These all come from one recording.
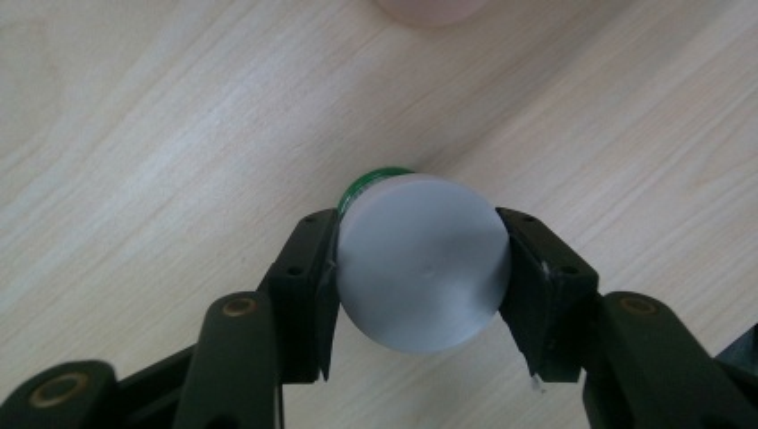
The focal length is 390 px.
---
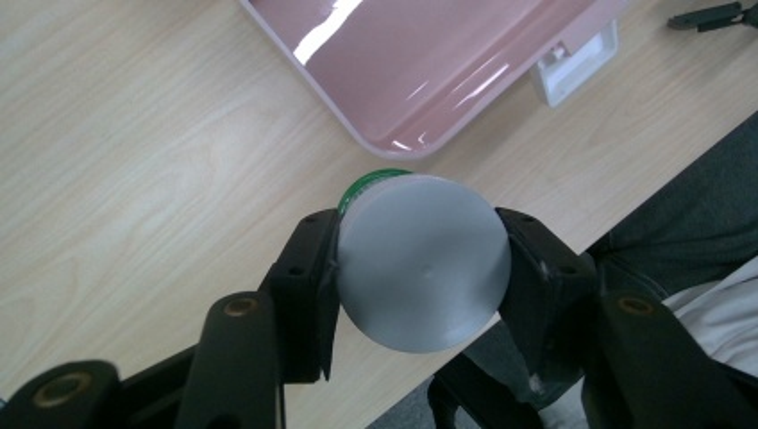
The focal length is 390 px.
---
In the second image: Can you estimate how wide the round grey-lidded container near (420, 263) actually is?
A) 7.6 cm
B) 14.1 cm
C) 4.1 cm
C
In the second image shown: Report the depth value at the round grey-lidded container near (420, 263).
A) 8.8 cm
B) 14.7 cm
A
